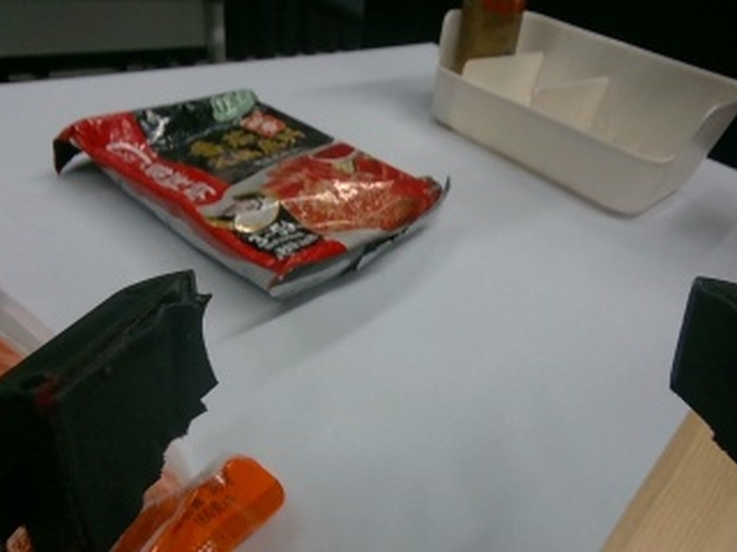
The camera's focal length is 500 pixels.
Need the closer of the spot at pixel (482, 152) and the small orange sachet near (208, 511) to the camera.
small orange sachet near (208, 511)
Report the point-to-point distance between the spot at pixel (567, 72) and the small orange sachet near (208, 511). I need it in cm.
48.8
Tell me how far into the scene the white tray near (641, 127) sits, measured from the camera. I need it in cm.
44.6
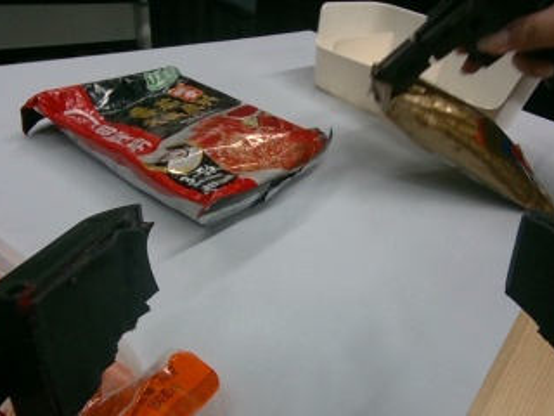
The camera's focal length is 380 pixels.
Need the closer of the spot at pixel (49, 226) and the gold pouch near (464, 141) to the camera.
spot at pixel (49, 226)
Report the point-to-point distance between the gold pouch near (464, 141) and the spot at pixel (300, 221). I need it in cm.
14.3
Tell me how far into the scene the spot at pixel (364, 378) sits, measured from the camera. I need it in cm.
17.4
